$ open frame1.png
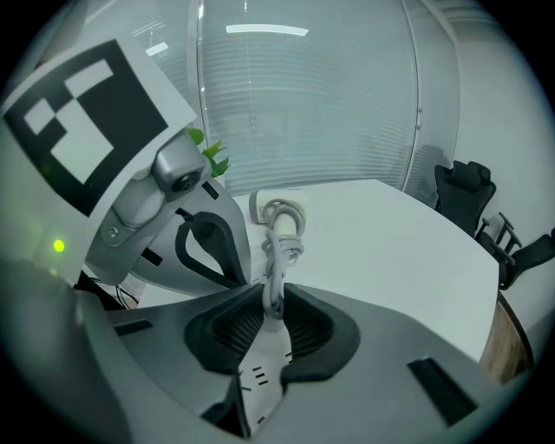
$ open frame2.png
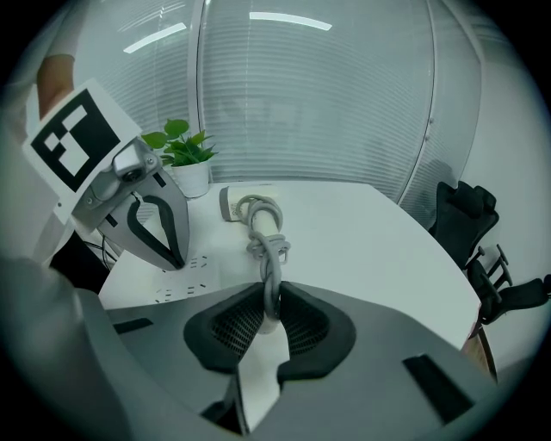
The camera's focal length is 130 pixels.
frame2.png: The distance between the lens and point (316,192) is 40.7cm.
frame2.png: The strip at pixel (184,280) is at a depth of 13.3cm.
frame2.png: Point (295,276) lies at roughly 18.3cm from the camera.
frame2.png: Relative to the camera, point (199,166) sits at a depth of 29.9cm.
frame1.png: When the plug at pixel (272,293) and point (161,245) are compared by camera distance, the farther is the plug at pixel (272,293).
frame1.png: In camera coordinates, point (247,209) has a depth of 34.8cm.
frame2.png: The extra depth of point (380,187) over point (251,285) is 50.0cm.
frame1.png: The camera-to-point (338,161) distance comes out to 51.3cm.
